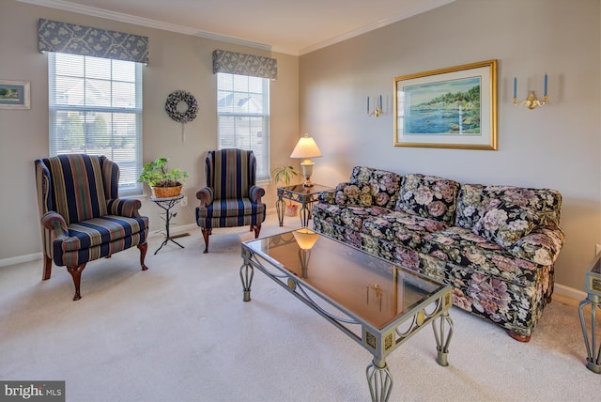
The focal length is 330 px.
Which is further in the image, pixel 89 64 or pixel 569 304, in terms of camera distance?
pixel 89 64

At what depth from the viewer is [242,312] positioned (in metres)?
2.38

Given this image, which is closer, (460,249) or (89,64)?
(460,249)

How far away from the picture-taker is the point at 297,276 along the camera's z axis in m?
2.00

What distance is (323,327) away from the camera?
2.19 meters

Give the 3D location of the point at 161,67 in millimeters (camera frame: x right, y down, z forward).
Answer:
(-1652, -1585, 3916)

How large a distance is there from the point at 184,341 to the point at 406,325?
142cm

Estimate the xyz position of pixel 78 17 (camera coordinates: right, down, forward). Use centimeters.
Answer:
(-227, -188, 338)

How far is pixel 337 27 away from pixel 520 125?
238cm

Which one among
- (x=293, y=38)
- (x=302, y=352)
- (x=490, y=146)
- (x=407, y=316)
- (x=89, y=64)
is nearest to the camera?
(x=407, y=316)

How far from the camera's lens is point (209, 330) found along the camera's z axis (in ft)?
7.09

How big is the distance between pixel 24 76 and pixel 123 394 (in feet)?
10.4

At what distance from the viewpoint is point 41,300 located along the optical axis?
2.53 metres

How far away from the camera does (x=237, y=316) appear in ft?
7.63

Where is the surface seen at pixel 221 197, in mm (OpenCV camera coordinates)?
(-990, -41, 4125)

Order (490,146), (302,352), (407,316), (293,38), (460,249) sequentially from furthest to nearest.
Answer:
(293,38), (490,146), (460,249), (302,352), (407,316)

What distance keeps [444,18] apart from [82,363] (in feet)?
13.0

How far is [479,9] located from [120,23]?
3.63 m

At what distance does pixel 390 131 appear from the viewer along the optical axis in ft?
12.6

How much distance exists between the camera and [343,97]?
439cm

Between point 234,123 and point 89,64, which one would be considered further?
point 234,123

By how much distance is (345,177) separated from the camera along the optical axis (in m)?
4.50

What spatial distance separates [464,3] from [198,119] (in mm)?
3181
